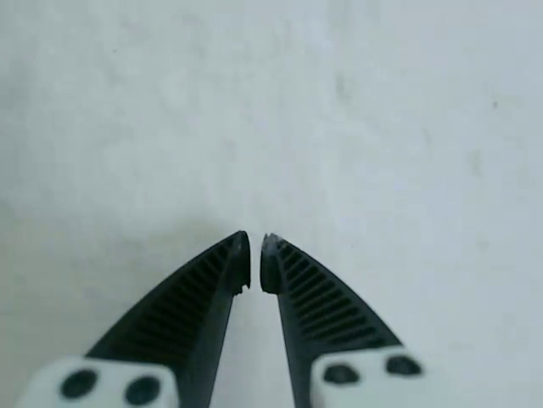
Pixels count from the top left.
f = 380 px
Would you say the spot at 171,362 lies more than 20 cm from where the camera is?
No
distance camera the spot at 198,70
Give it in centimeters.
About 17.5 cm from the camera.
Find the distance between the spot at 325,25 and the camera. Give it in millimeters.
Roughly 192 mm from the viewpoint.
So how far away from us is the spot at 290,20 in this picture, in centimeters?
About 18.9 cm.
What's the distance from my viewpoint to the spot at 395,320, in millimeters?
I'd say 177 mm.
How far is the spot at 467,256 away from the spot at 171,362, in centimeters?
approx 15.8 cm
